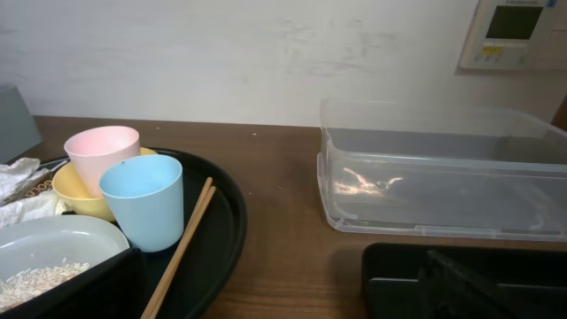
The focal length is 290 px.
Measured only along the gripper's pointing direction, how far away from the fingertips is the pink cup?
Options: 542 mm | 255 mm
255 mm
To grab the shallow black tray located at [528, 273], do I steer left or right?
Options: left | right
right
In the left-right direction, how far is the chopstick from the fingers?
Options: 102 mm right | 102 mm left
102 mm left
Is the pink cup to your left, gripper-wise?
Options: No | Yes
Yes
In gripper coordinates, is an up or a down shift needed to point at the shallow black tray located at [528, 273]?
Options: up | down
down
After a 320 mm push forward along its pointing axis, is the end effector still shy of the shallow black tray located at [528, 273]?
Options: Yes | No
No
